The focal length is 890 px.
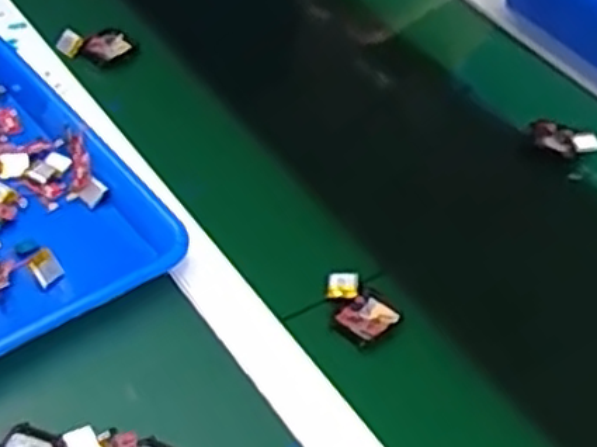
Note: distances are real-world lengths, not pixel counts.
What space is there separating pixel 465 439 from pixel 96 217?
0.949 ft

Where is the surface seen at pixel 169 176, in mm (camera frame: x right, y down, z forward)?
(-106, -39, 722)

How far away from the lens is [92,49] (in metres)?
0.74

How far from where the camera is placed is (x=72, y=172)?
0.63 m

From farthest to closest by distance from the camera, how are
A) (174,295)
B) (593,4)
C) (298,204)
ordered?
1. (593,4)
2. (298,204)
3. (174,295)

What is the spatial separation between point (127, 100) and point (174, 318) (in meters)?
0.25

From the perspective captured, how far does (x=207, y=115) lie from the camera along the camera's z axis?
728 mm

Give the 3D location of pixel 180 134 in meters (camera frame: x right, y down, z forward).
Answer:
(-0.097, -0.073, 0.725)

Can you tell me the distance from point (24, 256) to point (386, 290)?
24.6 centimetres

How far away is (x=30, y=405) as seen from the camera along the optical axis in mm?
527

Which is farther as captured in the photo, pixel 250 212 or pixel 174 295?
pixel 250 212

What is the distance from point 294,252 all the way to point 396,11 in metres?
0.63

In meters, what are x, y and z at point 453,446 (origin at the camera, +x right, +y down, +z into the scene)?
(0.097, 0.141, 0.564)

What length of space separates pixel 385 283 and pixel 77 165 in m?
0.23

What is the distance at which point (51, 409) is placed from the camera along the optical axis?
0.53m

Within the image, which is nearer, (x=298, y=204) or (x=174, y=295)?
(x=174, y=295)

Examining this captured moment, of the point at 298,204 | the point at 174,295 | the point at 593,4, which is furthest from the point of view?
the point at 593,4

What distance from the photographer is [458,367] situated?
1.914 ft

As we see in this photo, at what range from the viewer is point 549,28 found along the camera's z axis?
0.84 metres

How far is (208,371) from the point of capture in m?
0.55

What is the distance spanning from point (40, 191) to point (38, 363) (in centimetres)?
13.9

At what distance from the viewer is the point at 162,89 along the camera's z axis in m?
0.74
